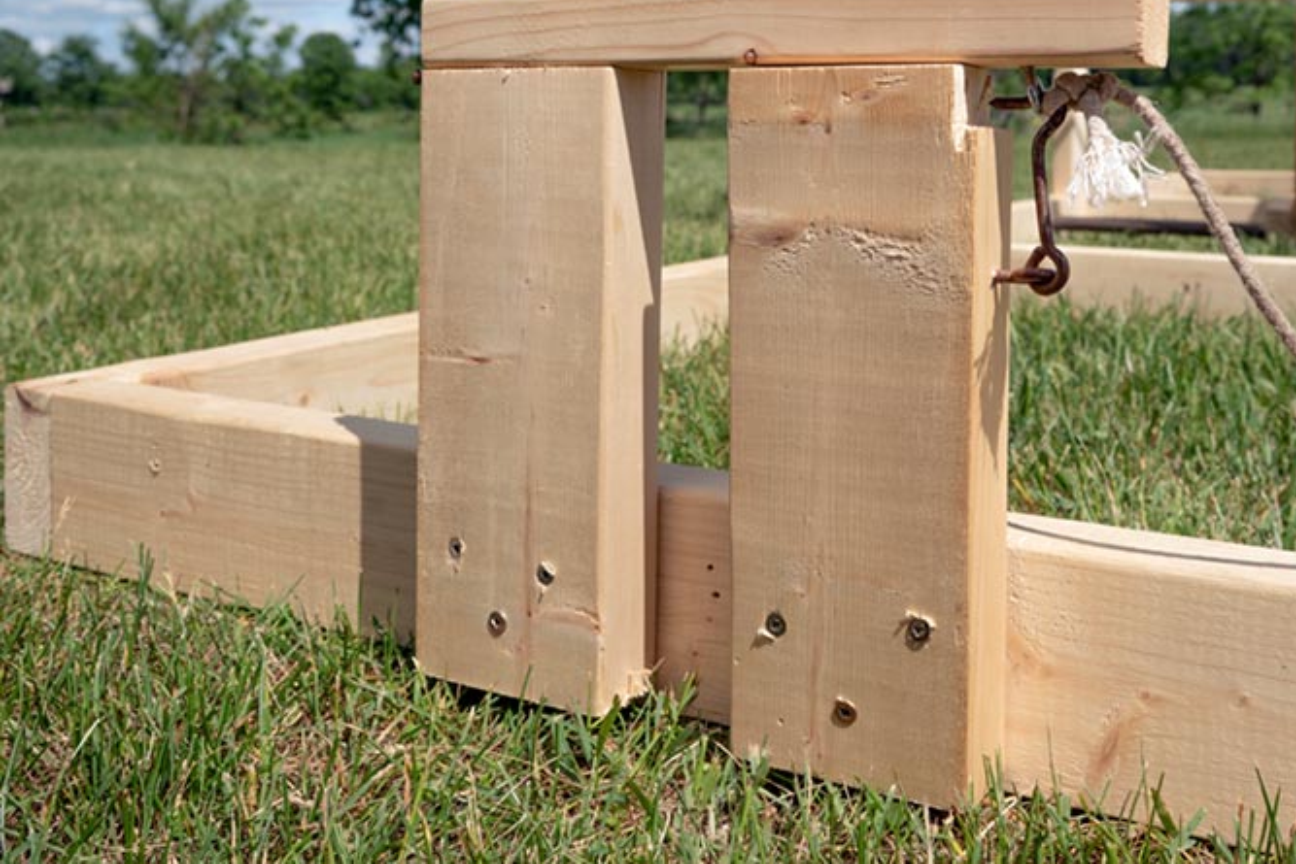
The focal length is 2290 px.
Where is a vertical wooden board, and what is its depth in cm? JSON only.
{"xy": [869, 422], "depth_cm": 89.4}
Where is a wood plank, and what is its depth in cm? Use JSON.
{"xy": [813, 20], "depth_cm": 90.6}
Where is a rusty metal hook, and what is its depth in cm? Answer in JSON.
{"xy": [1044, 212], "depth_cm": 89.6}
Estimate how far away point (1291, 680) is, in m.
0.87
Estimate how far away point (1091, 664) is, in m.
0.92
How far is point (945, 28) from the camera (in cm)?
87.4
